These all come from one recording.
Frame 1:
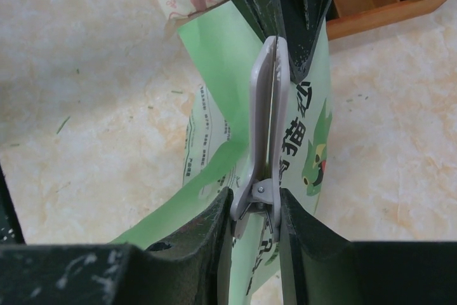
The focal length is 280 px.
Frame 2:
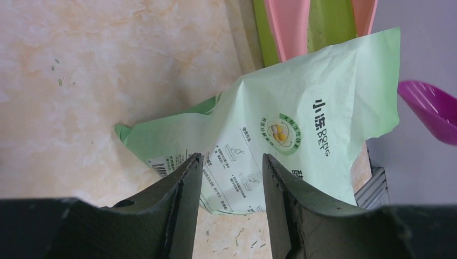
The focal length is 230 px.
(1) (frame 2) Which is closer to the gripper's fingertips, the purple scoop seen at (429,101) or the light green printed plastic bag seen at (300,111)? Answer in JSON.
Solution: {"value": "light green printed plastic bag"}
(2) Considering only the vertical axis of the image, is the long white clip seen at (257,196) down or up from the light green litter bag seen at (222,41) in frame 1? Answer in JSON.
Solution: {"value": "down"}
